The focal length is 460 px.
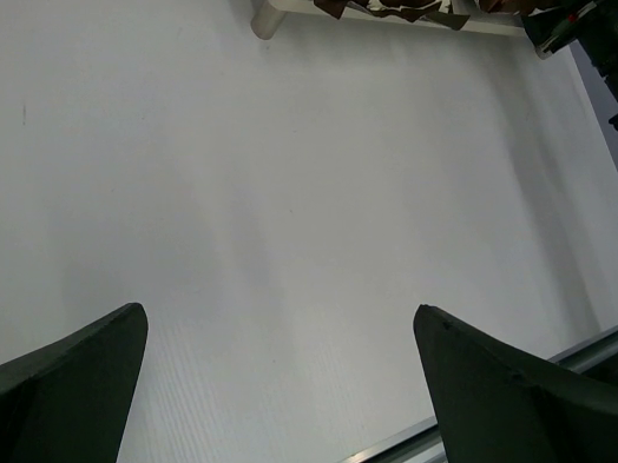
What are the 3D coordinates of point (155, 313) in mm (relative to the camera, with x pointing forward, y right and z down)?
(329, -113, 60)

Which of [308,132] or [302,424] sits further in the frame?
[308,132]

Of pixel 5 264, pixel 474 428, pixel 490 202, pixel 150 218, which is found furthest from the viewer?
pixel 490 202

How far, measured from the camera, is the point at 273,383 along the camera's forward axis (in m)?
0.357

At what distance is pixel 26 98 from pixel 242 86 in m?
0.176

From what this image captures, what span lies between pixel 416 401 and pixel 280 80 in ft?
1.074

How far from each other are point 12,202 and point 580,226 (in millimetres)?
647

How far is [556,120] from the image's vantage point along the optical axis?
66.3cm

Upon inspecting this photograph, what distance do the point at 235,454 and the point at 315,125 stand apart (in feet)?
0.983

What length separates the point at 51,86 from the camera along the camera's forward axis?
0.339 m

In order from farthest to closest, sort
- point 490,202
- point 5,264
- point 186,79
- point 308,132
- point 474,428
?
point 490,202 > point 308,132 > point 186,79 > point 5,264 > point 474,428

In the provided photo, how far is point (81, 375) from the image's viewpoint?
9.7 cm

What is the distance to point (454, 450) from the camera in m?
0.115

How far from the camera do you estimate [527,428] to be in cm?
8.2

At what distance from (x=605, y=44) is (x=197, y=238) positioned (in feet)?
1.497

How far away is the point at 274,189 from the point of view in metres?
0.408

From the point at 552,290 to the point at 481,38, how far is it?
1.123ft

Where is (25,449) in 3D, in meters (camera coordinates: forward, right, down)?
(0.075, -0.049, 0.038)

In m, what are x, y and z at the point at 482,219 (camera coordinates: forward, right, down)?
(0.531, 0.197, -0.013)

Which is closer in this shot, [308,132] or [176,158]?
[176,158]

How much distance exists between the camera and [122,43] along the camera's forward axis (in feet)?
1.237

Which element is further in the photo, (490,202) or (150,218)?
(490,202)

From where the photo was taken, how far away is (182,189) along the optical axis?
366 mm
